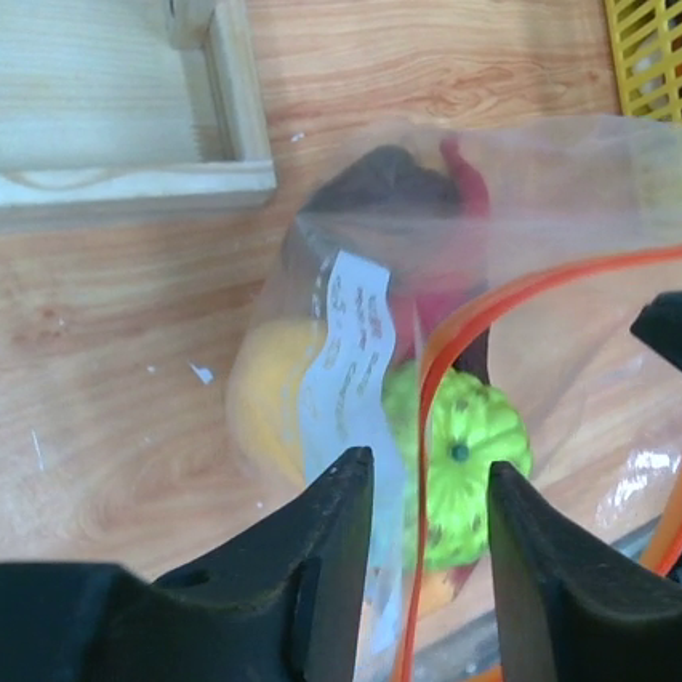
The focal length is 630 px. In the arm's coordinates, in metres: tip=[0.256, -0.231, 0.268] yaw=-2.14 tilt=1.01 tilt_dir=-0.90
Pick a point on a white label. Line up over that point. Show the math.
White label: at (341, 391)
Going straight down, the gripper lands at: (374, 459)
Gap right in the image ≈ -0.005 m
Gap up in the image ≈ 0.019 m
Image right, in the arm's axes = (cos(yaw), sin(yaw)) = (cos(-2.14), sin(-2.14)) = (-0.539, -0.842)
Image up, in the arm's axes = (-sin(yaw), cos(yaw)) = (0.842, -0.539)
Move = gap right × image right + gap up × image up = -0.005 × (-0.539, -0.842) + 0.019 × (0.842, -0.539) = (0.019, -0.006) m
New position = tip + move = (0.256, -0.231) + (0.019, -0.006) = (0.275, -0.237) m
Distance to move = √(0.019² + (-0.006)²) = 0.01992 m
Lined up to begin with (within 0.02 m)? 0.01992 < 0.02, so yes
